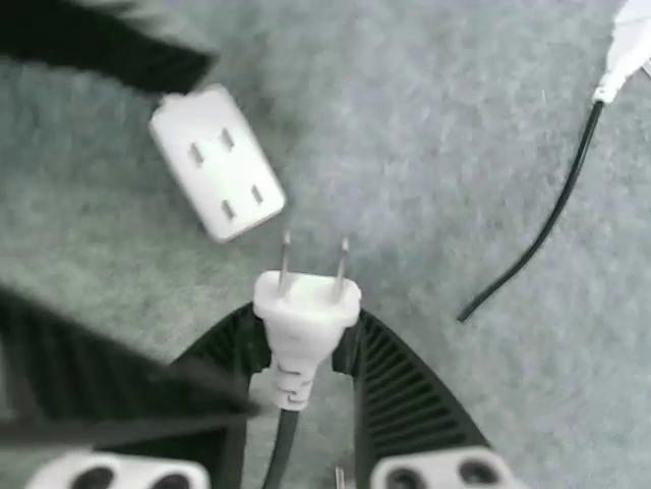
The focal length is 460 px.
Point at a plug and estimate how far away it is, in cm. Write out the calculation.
Position in the image: (306, 310)
Opposite edges: (263, 321), (356, 321)
Apparent size = 356 - 263 = 93 px
Real size ≈ 2.2 cm
Depth = focal length × real size / apparent size = 460 × 2.2 / 93 = 10.9 cm
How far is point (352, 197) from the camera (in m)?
0.202
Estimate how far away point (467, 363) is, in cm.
24.0
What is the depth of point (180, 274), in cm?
18.4
